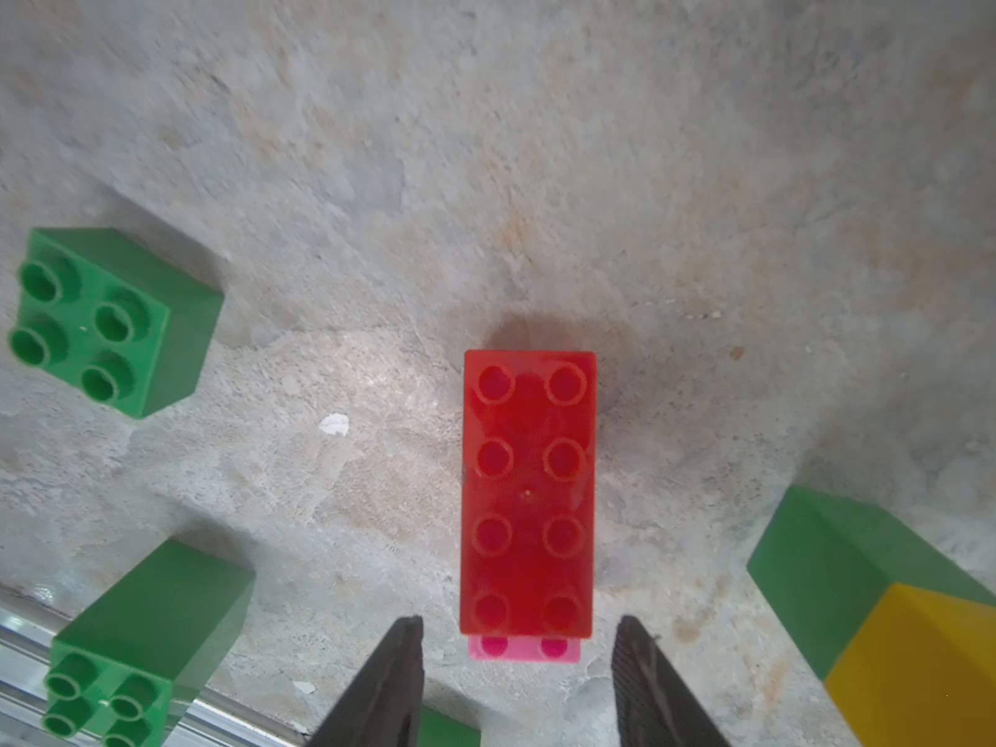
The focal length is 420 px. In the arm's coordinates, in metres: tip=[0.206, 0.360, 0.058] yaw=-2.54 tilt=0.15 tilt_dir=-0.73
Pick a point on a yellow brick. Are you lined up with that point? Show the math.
Yellow brick: at (949, 673)
Where the gripper would land: (518, 630)
Gap right in the picture ~ 0.084 m
Gap up in the picture ~ 0.006 m, ignoring height (the point only appears below the landing spot because of the viewpoint)
Picture right, in the arm's axes = (cos(yaw), sin(yaw)) = (cos(-2.54), sin(-2.54)) = (-0.824, -0.566)
Picture up, in the arm's axes = (-sin(yaw), cos(yaw)) = (0.566, -0.824)
Move = gap right * picture right + gap up * picture up = 0.084 * (-0.824, -0.566) + 0.006 * (0.566, -0.824) = (-0.066, -0.052) m
Goal = tip + move = (0.206, 0.360) + (-0.066, -0.052) = (0.140, 0.308) m
Distance to move = sqrt((-0.066)**2 + (-0.052)**2) = 0.084 m
Lined up (within 0.02 m)? 0.084 >= 0.02, so no
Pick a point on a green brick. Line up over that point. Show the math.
Green brick: at (115, 317)
Where the gripper would land: (518, 630)
Gap right in the picture ~ -0.099 m
Gap up in the picture ~ 0.063 m
Picture right, in the arm's axes = (cos(yaw), sin(yaw)) = (cos(-2.54), sin(-2.54)) = (-0.824, -0.566)
Picture up, in the arm's axes = (-sin(yaw), cos(yaw)) = (0.566, -0.824)
Move = gap right * picture right + gap up * picture up = -0.099 * (-0.824, -0.566) + 0.063 * (0.566, -0.824) = (0.117, 0.004) m
Goal = tip + move = (0.206, 0.360) + (0.117, 0.004) = (0.323, 0.364) m
Distance to move = sqrt(0.117**2 + 0.004**2) = 0.117 m
Lined up to begin with (within 0.02 m)? 0.117 >= 0.02, so no
